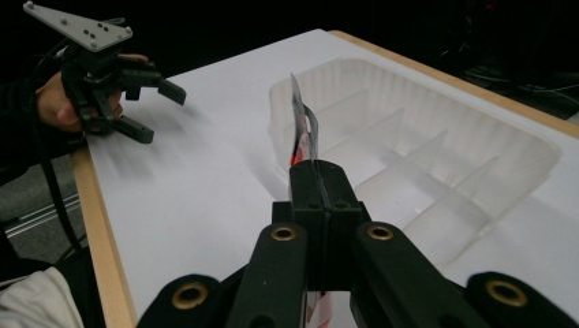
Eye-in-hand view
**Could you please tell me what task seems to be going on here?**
A gripper seems to be moving a thin packet into or out of a clear container.

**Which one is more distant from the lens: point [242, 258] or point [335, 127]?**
It's point [335, 127].

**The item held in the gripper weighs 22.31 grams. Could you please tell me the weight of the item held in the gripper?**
22.31 grams

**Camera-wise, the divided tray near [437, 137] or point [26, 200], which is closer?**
I'd say the divided tray near [437, 137].

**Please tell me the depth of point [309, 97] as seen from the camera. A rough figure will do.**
35 centimeters or so.

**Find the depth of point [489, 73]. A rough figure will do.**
It's about 176 centimeters away.

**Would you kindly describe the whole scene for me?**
A black gripper holds a thin, silvery item with some red on it above a white surface with a wooden edge. Just beyond it is a clear plastic container with compartments. On the left, a person's hand is by another black gripper with a light grey plate on top, and the background is dark.

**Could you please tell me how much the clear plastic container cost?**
I'm sorry, but I can't tell its price from the photo.

